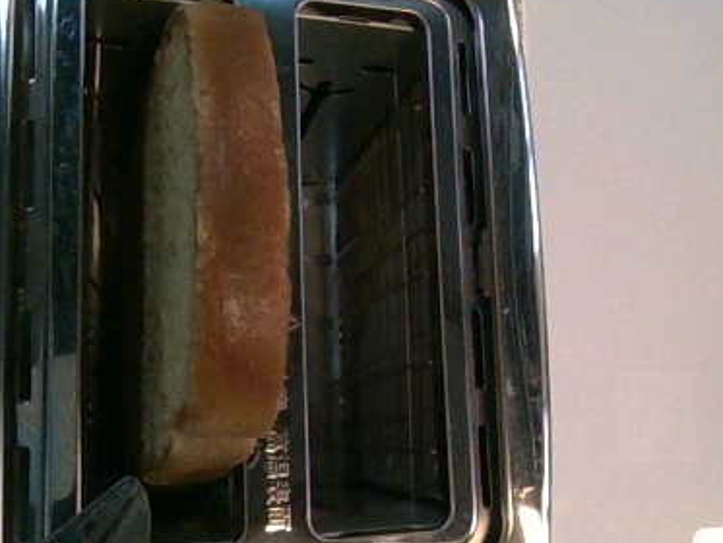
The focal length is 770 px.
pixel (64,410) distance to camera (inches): 7.2
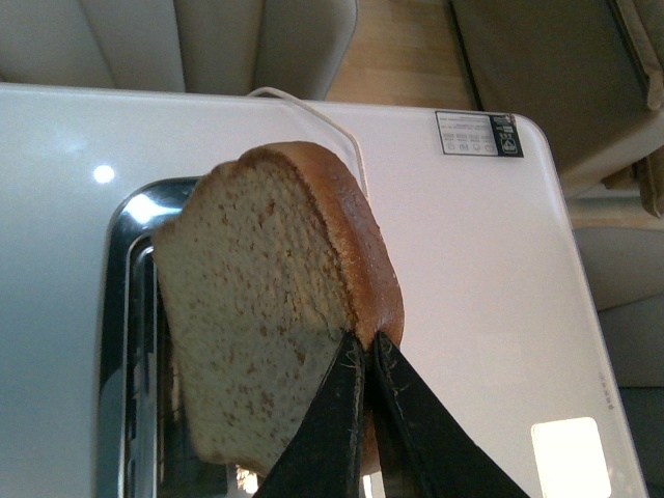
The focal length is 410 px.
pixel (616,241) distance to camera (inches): 22.9
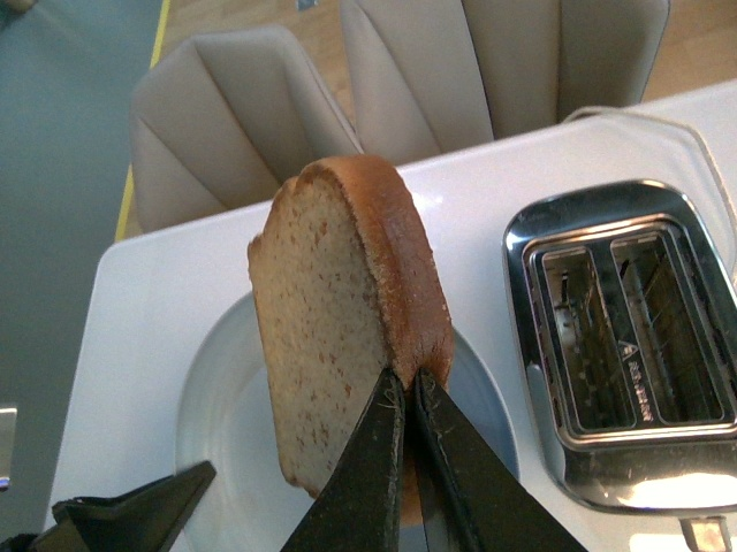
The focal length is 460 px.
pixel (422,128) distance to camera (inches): 32.1
